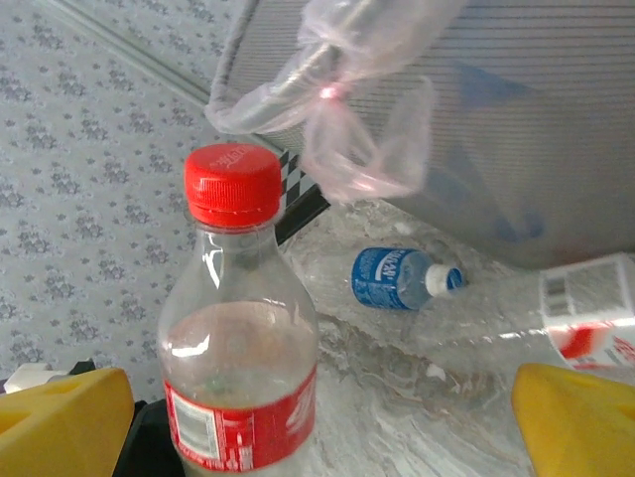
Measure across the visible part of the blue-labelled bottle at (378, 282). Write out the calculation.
Physical span ≈ 6.3 cm
Edges: (377, 247), (379, 307)
Span in pixels = √((379 - 377)² + (307 - 247)²) = 60 px
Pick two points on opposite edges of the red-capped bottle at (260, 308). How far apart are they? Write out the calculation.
Physical span ≈ 5.7 cm
Edges: (163, 308), (314, 308)
Span in pixels = 314 - 163 = 151 px
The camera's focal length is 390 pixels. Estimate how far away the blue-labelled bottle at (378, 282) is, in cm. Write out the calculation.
Depth = focal length · physical span / span in pixels = 390 · 6.3 / 60 = 41.0 cm
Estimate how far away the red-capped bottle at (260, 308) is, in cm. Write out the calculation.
Depth = focal length · physical span / span in pixels = 390 · 5.7 / 151 = 14.7 cm
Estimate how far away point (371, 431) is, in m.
0.395
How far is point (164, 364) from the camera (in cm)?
14.2
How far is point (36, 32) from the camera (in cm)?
68.1
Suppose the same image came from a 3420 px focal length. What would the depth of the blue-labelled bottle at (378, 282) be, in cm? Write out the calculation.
Depth = focal length · physical span / span in pixels = 3420 · 6.3 / 60 = 359.1 cm
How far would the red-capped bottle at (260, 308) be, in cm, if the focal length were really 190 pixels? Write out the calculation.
Depth = focal length · physical span / span in pixels = 190 · 5.7 / 151 = 7.2 cm
